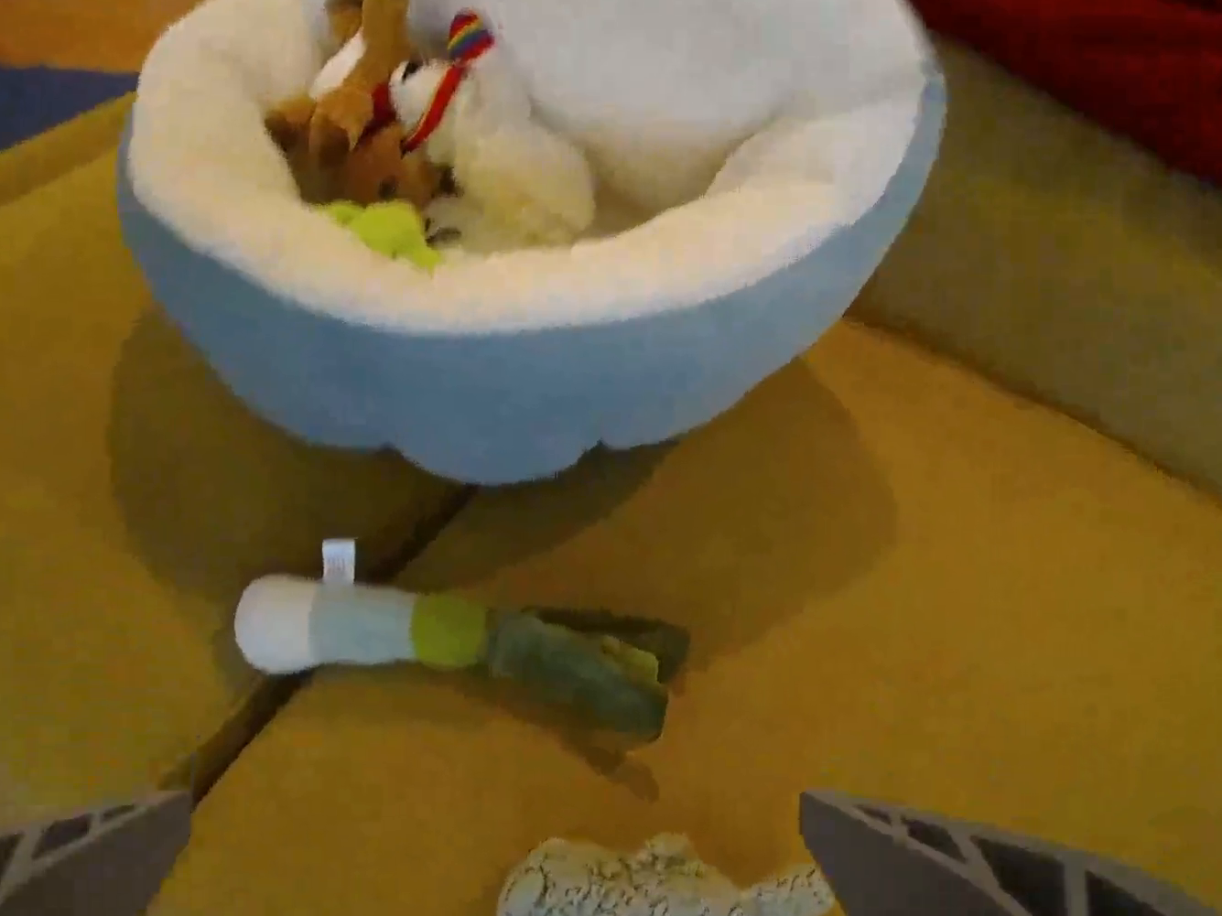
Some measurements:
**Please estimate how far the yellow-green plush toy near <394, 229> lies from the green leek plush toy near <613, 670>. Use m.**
About 0.315 m, straight-line.

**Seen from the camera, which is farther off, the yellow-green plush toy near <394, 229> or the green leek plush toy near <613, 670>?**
It's the yellow-green plush toy.

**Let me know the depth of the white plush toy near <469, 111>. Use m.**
Somewhere near 0.562 m.

